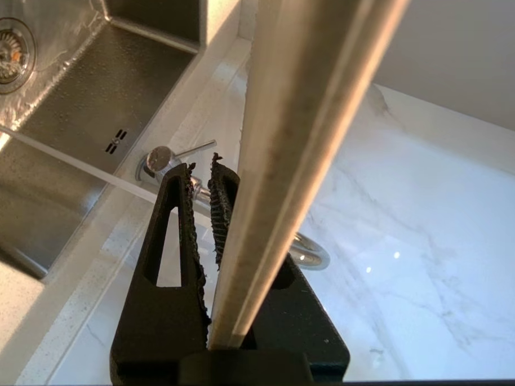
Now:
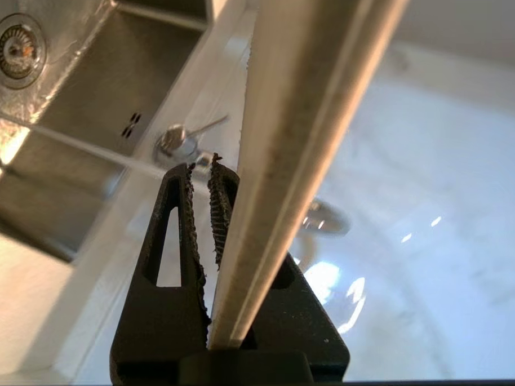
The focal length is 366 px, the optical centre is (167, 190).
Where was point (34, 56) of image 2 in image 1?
[22, 62]
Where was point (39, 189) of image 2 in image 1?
[15, 199]
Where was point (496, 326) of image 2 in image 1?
[461, 366]
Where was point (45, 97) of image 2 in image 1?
[30, 104]
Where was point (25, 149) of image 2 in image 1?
[3, 156]
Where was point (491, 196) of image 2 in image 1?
[458, 238]
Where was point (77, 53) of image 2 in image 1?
[66, 63]
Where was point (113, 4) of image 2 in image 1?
[107, 19]
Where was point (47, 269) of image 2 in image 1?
[17, 286]
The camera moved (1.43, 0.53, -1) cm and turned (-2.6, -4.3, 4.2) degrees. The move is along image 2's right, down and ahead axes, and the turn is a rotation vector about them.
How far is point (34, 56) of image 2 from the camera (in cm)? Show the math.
Match in image 1: (22, 62)
Lens distortion: small
Corrected for the turn = (22, 62) rotated by (2.6, 4.3, -4.2) degrees = (41, 57)
Disparity in x = 41 - 34 = 7 px, too small to triangulate
Depth ~ 55.6 cm
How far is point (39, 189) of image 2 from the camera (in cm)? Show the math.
Match in image 1: (15, 199)
Lens distortion: small
Corrected for the turn = (15, 199) rotated by (2.6, 4.3, -4.2) degrees = (47, 192)
Disparity in x = 47 - 39 = 8 px, too small to triangulate
Depth ~ 56.9 cm
